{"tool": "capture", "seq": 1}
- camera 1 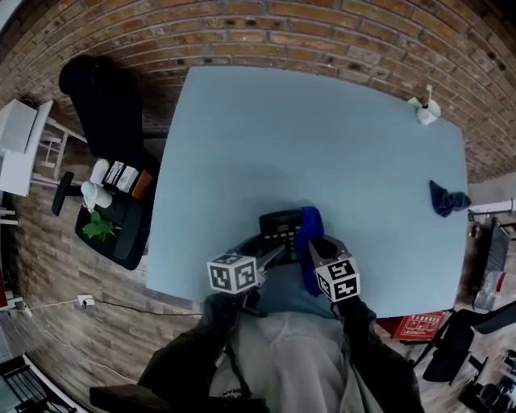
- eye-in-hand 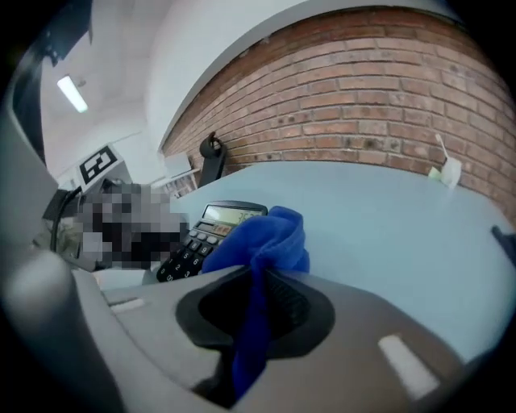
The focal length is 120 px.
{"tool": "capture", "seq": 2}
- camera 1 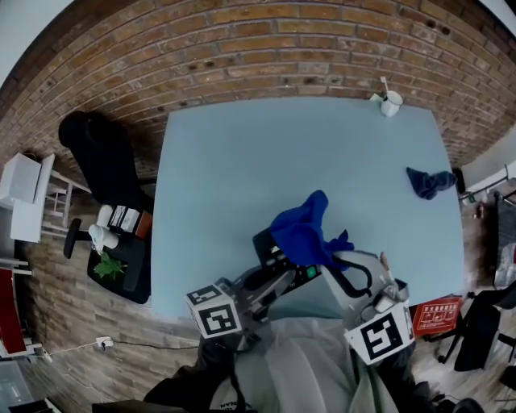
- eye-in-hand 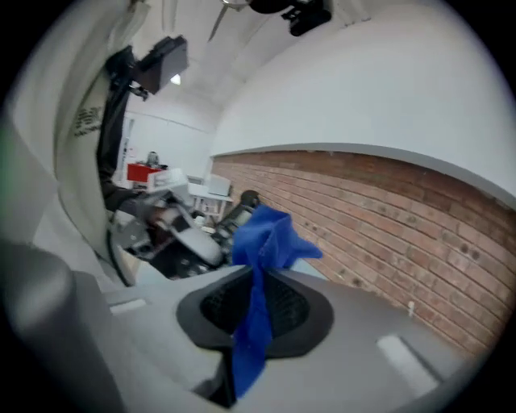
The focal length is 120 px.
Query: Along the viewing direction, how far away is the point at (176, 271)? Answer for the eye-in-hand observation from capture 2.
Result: 15.3 cm
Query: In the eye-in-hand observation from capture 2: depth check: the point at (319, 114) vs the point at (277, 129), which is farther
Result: the point at (277, 129)
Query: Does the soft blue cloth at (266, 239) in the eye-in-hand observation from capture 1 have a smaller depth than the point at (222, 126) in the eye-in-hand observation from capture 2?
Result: yes
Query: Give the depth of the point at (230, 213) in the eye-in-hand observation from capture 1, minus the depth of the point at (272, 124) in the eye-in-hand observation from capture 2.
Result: -79.1 cm
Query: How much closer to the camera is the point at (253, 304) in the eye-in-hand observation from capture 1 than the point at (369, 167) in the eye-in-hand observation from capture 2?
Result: 37.0 cm
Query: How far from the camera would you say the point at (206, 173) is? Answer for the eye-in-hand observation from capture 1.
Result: 94.3 cm
